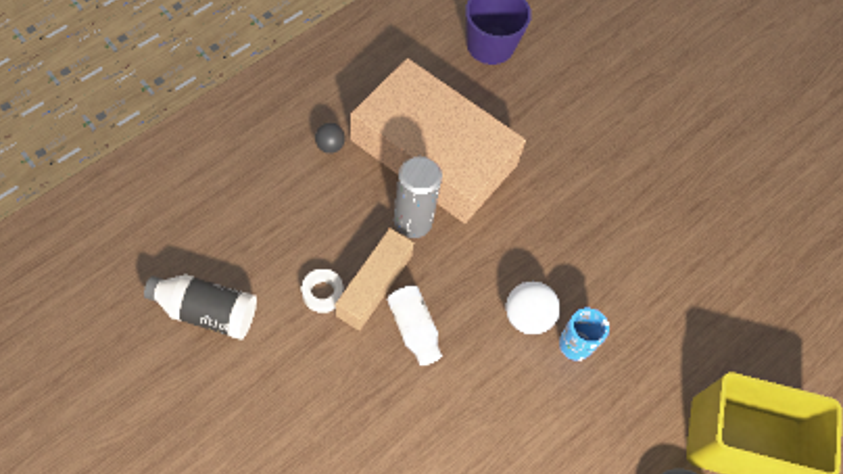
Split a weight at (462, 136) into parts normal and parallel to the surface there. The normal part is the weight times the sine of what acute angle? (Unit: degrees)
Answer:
90°
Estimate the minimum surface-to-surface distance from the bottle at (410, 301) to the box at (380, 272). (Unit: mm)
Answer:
10mm
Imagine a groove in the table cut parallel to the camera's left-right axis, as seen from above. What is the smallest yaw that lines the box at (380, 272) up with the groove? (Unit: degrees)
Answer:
58°
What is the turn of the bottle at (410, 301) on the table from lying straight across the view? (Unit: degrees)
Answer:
68°
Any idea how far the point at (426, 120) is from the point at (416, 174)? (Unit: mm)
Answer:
139mm
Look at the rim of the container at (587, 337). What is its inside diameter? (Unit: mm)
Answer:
39mm
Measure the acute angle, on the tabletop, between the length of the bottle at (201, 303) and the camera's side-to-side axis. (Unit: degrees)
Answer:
16°
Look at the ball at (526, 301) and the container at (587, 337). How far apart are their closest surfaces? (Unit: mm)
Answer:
14mm
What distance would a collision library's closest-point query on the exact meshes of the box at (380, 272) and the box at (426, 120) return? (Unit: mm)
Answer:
85mm
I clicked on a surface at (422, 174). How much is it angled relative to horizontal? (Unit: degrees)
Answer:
0°
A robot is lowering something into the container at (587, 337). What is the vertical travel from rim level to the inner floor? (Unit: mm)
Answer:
64mm
